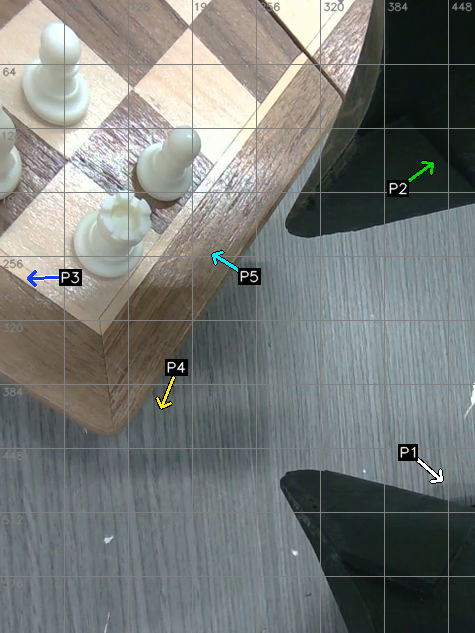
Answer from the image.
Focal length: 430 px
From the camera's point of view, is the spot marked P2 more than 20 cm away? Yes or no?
no

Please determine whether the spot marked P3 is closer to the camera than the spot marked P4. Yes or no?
yes

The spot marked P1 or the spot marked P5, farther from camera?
the spot marked P1

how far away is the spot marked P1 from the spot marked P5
16.0 cm

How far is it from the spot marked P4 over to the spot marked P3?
6.1 cm

